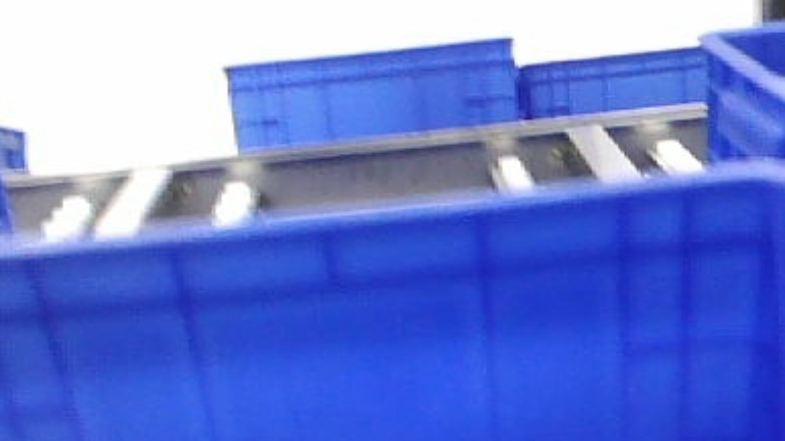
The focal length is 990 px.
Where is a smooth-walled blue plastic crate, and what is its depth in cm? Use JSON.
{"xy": [348, 96], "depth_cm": 138.6}
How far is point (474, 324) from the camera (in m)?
0.46
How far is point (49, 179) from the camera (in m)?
1.07
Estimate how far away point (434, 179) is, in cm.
108.0
